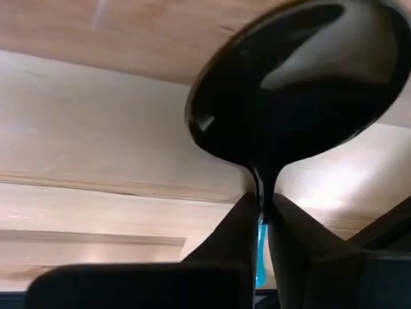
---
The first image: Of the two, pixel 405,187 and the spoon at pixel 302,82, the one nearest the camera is the spoon at pixel 302,82.
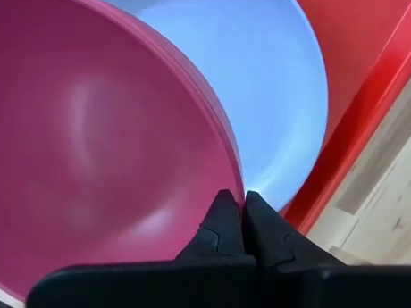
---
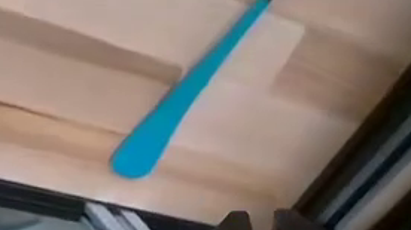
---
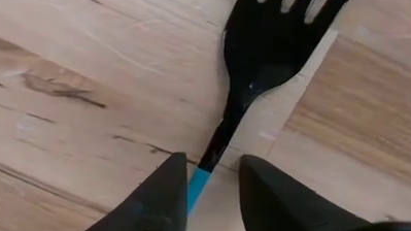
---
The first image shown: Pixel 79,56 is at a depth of 5.0cm.
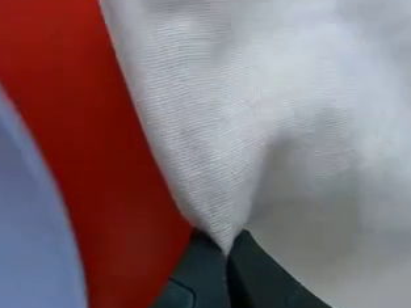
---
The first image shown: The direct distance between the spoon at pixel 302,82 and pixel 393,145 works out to 4.3cm.
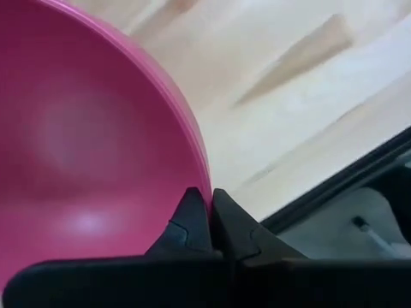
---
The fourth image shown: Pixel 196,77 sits 8.5cm from the camera.
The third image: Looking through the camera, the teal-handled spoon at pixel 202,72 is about 19.9cm away.
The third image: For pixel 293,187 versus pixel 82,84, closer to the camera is pixel 82,84.
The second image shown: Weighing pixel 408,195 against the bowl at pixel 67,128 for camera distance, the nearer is the bowl at pixel 67,128.
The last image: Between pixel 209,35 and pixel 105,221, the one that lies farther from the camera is pixel 209,35.
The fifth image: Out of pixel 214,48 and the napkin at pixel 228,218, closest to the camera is the napkin at pixel 228,218.
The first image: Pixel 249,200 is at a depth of 9.2cm.
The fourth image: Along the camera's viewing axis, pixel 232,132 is 8.9cm out.
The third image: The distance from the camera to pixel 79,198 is 25.2cm.
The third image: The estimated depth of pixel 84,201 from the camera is 25.3cm.
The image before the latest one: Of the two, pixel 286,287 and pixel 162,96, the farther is pixel 162,96.
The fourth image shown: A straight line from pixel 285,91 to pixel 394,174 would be 3.4cm long.
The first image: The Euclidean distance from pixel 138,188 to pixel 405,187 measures 9.8cm.
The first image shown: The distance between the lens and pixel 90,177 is 8.3cm.
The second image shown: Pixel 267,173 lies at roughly 26.1cm from the camera.
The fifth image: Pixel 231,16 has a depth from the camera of 13.9cm.
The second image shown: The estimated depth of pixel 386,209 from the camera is 25.7cm.
